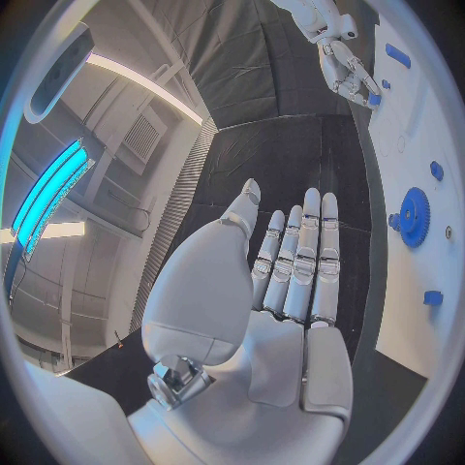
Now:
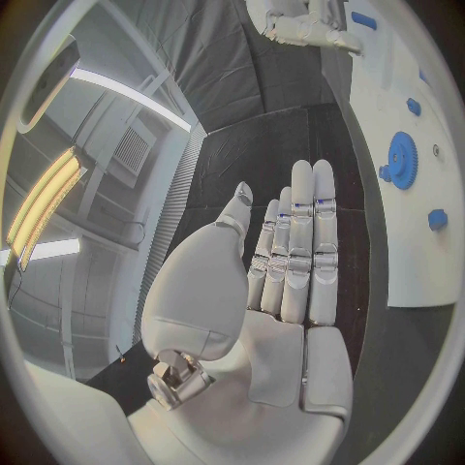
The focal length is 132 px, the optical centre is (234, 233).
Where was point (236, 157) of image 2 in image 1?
[246, 158]
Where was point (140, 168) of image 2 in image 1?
[149, 156]
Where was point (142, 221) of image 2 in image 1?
[148, 209]
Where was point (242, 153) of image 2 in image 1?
[253, 155]
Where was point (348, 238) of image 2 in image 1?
[350, 258]
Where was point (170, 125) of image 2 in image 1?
[181, 116]
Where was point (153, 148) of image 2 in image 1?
[163, 137]
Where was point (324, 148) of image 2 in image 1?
[335, 161]
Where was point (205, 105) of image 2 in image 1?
[219, 100]
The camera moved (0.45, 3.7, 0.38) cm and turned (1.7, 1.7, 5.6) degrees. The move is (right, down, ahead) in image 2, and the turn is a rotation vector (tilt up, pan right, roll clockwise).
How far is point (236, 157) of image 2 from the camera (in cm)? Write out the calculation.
In image 1: (246, 158)
Lens distortion: too large to triangulate
Depth ≈ 107.0 cm
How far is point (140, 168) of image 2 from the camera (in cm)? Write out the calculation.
In image 1: (149, 156)
Lens distortion: too large to triangulate
Depth ≈ 182.0 cm
